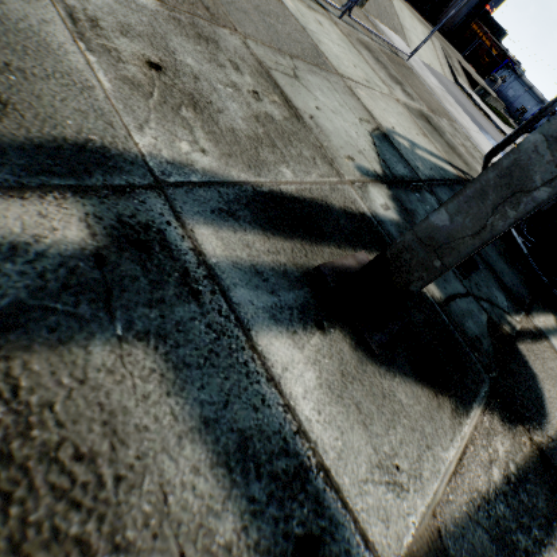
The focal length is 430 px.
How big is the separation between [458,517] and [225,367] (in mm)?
1420

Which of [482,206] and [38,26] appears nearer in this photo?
[482,206]

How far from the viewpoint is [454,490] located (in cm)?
230

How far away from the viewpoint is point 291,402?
6.40ft

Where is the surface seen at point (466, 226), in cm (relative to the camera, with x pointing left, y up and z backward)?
(-99, 27, -215)

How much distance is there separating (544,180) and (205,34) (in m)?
2.99

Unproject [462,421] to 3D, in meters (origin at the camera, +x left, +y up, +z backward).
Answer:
(-1.15, -0.88, -2.70)

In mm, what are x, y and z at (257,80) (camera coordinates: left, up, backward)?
(182, 1779, -3693)

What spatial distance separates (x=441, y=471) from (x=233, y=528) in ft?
4.25

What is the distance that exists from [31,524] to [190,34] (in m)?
3.34

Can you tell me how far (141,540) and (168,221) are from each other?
125cm

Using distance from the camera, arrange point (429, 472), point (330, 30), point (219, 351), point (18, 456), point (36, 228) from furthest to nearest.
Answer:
point (330, 30)
point (429, 472)
point (219, 351)
point (36, 228)
point (18, 456)

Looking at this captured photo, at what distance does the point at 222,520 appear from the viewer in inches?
59.8

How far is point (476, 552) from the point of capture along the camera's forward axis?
84.7 inches

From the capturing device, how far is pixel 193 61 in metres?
3.13

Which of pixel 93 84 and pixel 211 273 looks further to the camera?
pixel 93 84

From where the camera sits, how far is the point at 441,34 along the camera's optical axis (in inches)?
1061

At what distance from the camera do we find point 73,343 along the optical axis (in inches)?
60.1

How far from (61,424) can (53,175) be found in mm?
992

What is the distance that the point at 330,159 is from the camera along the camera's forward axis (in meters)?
3.72

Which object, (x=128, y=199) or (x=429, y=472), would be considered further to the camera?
(x=429, y=472)

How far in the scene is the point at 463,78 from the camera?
20.8 meters

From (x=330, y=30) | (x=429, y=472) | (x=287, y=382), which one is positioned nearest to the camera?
(x=287, y=382)
